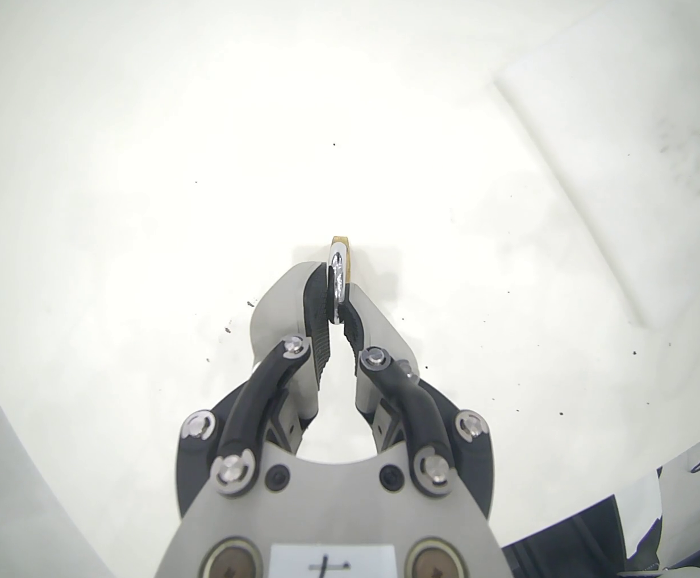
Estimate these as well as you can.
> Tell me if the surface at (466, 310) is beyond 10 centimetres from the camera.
Yep.
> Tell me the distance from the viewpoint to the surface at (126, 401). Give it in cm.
17.9 centimetres.
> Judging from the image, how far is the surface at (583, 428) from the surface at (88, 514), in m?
0.393 metres.
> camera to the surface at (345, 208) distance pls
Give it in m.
0.167 metres.
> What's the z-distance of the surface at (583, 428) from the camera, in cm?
19.1 centimetres.
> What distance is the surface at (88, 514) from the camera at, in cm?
19.3 centimetres.
